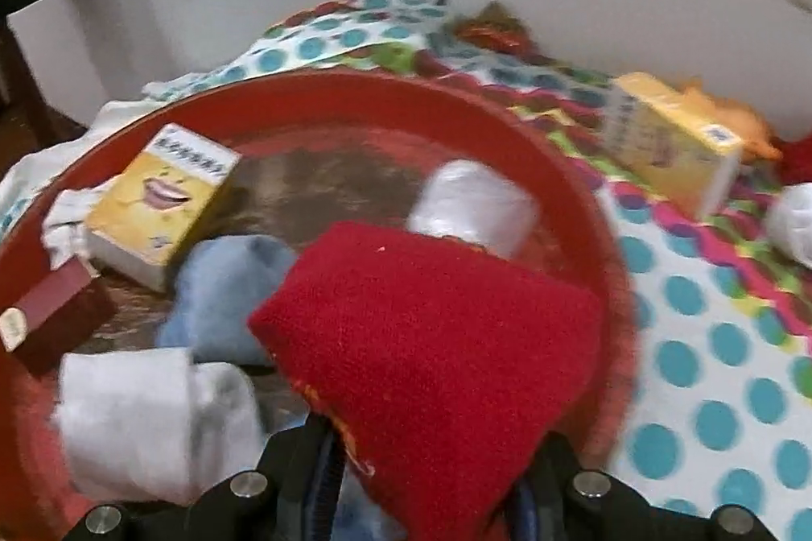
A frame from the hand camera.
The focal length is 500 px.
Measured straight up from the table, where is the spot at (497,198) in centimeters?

3.9 centimetres

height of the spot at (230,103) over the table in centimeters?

2.5 centimetres

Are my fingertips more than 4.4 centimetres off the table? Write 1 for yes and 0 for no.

1

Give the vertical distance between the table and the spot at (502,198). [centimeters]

4.1 centimetres

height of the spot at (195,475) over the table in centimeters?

3.0 centimetres

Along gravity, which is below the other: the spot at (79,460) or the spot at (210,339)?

The spot at (210,339)

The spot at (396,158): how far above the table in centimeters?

0.0 centimetres

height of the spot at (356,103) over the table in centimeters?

1.6 centimetres

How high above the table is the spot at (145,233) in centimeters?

3.3 centimetres

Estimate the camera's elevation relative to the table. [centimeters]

18.1 centimetres

